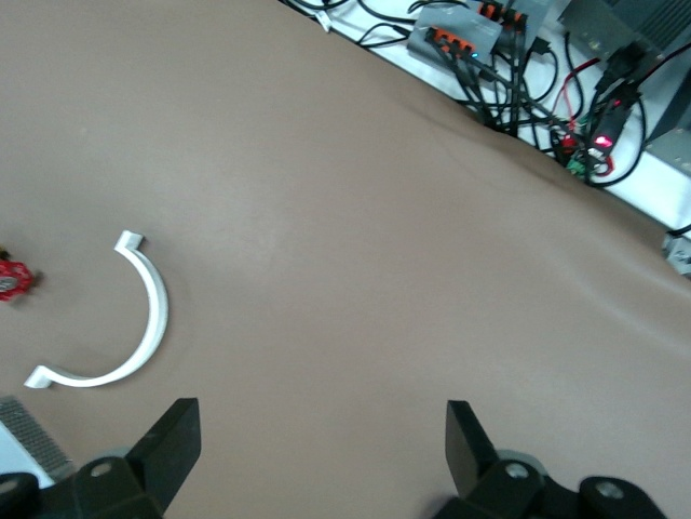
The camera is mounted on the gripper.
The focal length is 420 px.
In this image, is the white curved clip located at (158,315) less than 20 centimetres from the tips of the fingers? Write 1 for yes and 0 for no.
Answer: 0
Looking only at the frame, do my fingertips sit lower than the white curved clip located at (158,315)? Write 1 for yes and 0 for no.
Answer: 1
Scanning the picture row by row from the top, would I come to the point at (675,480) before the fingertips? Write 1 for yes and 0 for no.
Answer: 0
